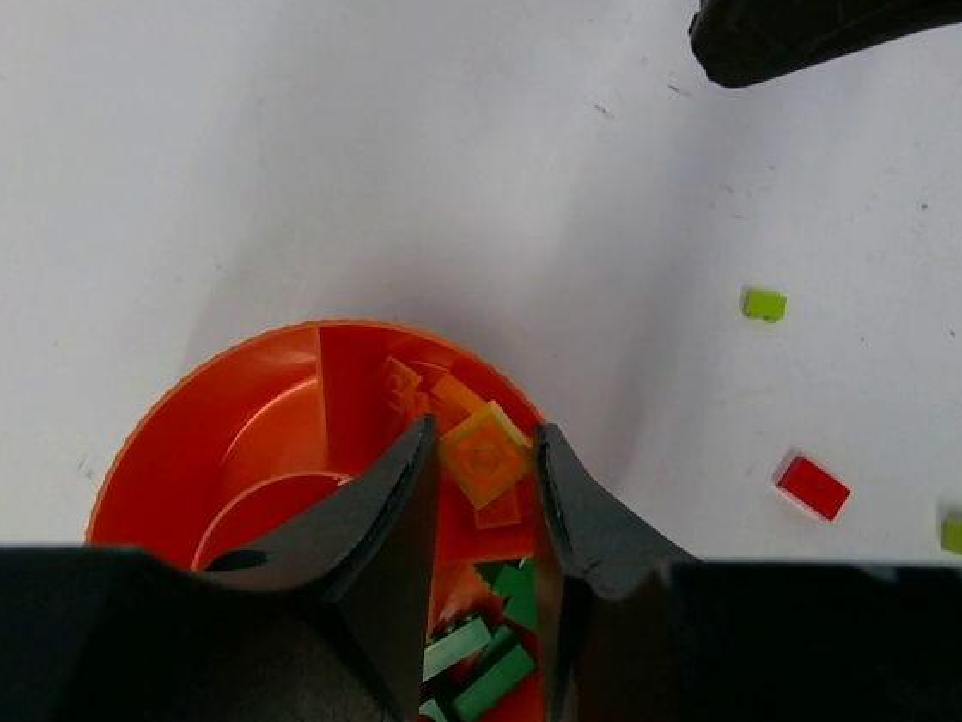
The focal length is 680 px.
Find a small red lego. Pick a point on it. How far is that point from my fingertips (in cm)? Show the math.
Where the fingertips would meet: pixel (486, 433), depth ≈ 14.9 cm
Small red lego: pixel (808, 482), depth ≈ 27.9 cm
Ahead = object depth - fingertip depth = 27.9 - 14.9 = 13.0 cm
Right of the fingertips ≈ 12.9 cm
Down from the fingertips ≈ 3.6 cm
Distance = √(ahead² + right² + down²) = √(13.0² + 12.9² + 3.6²) = 18.7 cm
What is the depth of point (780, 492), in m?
0.285
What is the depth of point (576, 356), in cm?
29.4
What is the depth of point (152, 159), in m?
0.307
